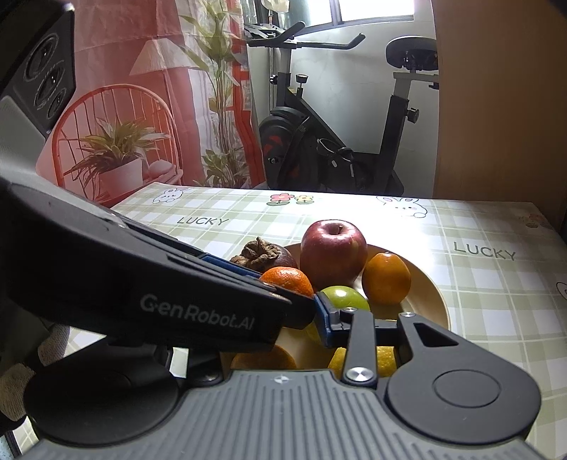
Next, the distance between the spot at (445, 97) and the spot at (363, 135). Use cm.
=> 85.5
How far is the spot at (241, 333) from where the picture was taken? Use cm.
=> 8.1
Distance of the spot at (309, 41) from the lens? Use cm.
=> 104.9
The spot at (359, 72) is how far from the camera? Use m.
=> 1.045
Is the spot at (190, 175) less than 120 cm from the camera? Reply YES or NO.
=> YES
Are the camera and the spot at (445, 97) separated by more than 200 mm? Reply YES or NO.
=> YES
